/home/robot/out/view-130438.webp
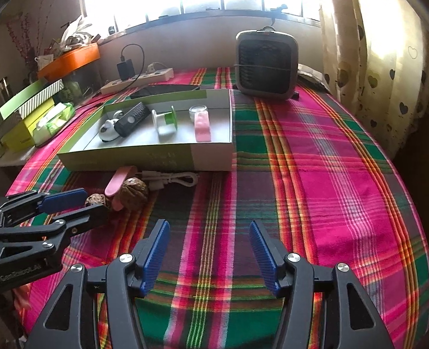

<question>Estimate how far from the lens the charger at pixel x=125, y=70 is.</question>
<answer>That's 44.3 cm.</answer>
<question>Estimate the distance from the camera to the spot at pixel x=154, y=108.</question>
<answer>It's roughly 28.0 cm from the lens.</answer>
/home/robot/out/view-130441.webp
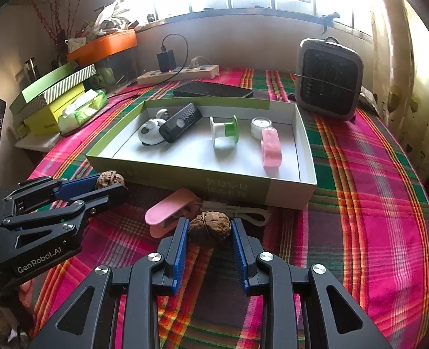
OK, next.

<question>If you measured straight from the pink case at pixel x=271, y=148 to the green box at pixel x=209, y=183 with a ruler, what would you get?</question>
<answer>It comes to 7.4 cm.</answer>
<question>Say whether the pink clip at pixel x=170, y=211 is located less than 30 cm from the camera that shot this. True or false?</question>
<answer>True.</answer>
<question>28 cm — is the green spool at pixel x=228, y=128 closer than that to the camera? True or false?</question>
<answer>True.</answer>
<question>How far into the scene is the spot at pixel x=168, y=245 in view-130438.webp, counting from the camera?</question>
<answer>Maybe 13.0 cm.</answer>
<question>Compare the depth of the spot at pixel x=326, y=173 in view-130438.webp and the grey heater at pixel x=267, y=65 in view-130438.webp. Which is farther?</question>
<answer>The farther one is the grey heater at pixel x=267, y=65 in view-130438.webp.</answer>
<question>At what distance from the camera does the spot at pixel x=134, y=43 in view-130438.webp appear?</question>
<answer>Around 48.4 cm.</answer>
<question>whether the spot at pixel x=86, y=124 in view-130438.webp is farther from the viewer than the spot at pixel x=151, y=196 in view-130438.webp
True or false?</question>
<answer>True.</answer>
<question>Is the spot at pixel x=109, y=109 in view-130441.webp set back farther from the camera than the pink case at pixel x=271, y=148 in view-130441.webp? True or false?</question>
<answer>True.</answer>
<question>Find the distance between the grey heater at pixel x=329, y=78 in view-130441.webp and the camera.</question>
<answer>20.5 cm.</answer>
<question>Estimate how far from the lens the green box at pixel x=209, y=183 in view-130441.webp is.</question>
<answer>Somewhere near 14.5 cm.</answer>
